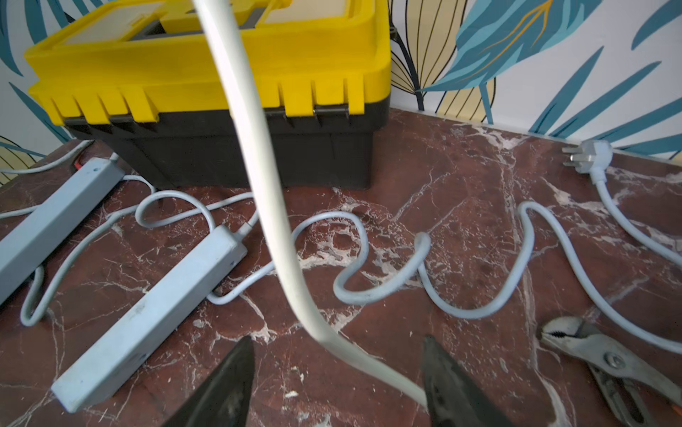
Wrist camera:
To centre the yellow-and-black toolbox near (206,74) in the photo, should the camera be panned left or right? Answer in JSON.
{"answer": "left"}

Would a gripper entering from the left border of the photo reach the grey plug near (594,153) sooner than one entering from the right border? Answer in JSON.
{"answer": "no"}

